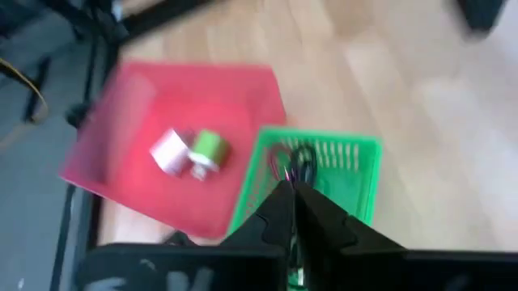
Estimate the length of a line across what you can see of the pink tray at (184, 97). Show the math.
True size: about 20.1 cm
Opposite edges: (141, 213), (211, 66)
Apparent size = sqrt((211 - 141)^2 + (213 - 66)^2) = 163 px
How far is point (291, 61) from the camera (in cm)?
33.7
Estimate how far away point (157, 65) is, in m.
0.353
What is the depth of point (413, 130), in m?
0.253
